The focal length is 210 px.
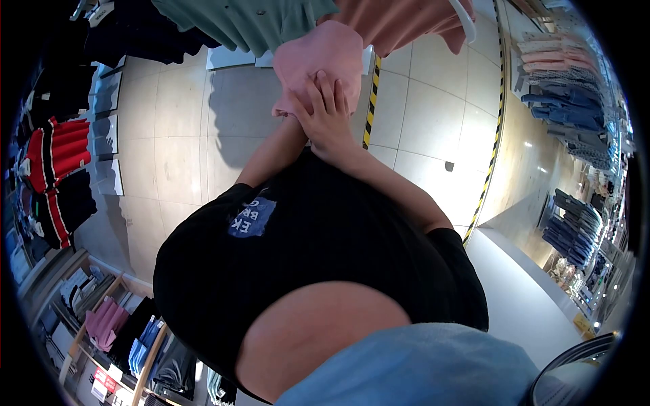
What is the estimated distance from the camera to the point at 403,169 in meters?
1.477

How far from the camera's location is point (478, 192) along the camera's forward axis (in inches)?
59.60

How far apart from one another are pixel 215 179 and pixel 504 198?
2515 mm

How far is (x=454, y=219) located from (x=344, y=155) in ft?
5.483

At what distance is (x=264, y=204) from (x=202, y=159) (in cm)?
133.8

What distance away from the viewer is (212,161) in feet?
4.304

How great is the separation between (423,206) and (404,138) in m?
1.159

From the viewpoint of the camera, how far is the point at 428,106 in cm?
126.0

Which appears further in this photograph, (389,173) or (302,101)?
(389,173)

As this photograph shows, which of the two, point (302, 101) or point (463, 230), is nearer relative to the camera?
point (302, 101)

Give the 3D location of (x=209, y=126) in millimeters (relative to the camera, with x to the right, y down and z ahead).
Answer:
(-773, -546, 1193)

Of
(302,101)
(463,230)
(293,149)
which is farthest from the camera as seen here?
(463,230)

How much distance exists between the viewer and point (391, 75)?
1177mm

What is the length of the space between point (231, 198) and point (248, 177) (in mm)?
106

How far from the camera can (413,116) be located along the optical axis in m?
1.302

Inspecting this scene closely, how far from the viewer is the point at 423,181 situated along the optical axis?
4.946 ft

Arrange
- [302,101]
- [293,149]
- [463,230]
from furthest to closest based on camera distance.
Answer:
[463,230]
[293,149]
[302,101]

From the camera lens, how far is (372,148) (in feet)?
4.547

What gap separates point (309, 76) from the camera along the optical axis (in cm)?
32.2

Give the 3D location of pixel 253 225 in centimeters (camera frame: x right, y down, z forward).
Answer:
(-8.3, 2.3, 23.9)

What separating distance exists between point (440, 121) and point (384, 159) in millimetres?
564

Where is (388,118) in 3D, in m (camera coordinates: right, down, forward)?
(0.451, -0.608, 1.300)
